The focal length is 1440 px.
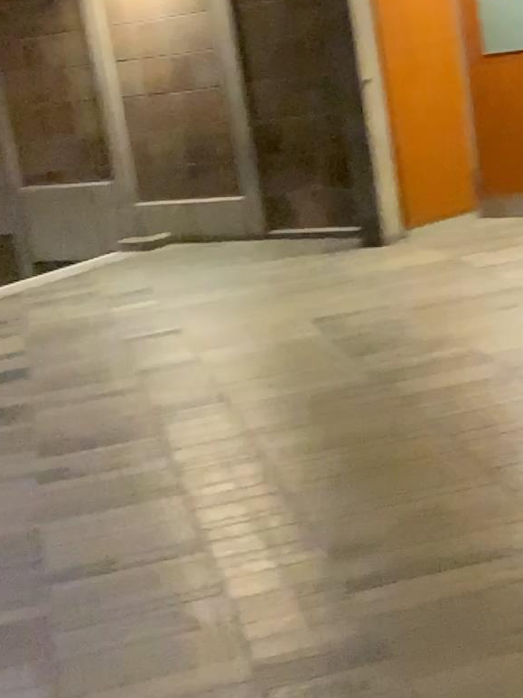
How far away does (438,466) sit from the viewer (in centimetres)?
442

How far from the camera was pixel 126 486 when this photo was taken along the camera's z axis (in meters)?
4.75

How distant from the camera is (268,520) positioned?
4.21 meters

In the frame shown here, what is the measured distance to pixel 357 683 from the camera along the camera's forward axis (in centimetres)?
314
